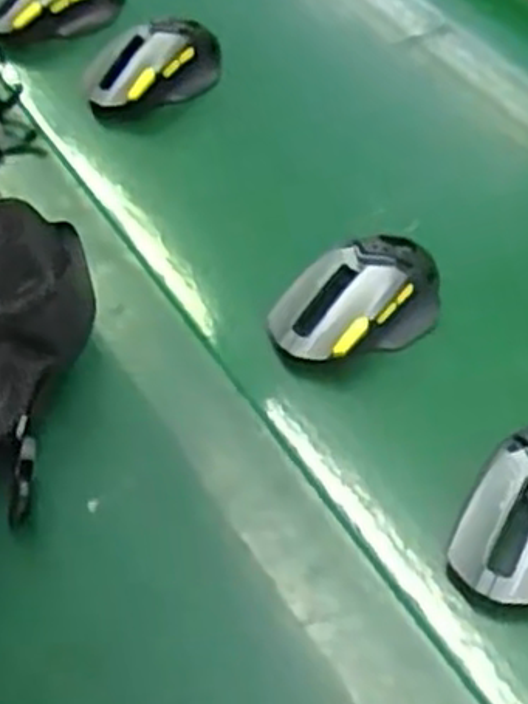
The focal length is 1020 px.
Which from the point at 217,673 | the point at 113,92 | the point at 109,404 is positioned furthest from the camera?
the point at 113,92

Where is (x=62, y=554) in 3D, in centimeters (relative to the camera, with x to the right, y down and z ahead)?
(-10.7, 10.8, 54.1)

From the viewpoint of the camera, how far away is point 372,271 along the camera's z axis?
1.997 ft

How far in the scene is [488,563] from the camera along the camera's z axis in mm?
513

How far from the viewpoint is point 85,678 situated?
20.12 inches

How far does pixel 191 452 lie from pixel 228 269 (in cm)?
22.7

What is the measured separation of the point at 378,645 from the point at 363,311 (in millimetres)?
191

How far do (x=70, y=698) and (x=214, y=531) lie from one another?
0.363 ft

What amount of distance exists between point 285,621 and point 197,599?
0.156 ft

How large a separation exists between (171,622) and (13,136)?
1.288 feet

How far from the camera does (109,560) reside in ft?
1.76

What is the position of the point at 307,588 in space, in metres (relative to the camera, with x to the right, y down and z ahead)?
(0.022, 0.121, 0.519)

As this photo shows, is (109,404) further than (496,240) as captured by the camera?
No

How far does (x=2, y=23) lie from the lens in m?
0.81

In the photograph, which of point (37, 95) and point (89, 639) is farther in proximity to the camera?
point (37, 95)

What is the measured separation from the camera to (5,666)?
0.51m

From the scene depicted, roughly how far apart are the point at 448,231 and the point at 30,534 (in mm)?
392

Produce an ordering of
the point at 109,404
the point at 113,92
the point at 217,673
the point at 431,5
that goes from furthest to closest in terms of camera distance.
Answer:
the point at 431,5, the point at 113,92, the point at 109,404, the point at 217,673

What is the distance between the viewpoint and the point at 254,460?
56.1cm

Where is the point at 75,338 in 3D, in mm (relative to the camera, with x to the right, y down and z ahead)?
(-106, -8, 573)

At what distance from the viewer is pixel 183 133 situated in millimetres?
774

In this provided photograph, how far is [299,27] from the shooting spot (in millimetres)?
858

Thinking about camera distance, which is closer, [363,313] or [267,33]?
[363,313]
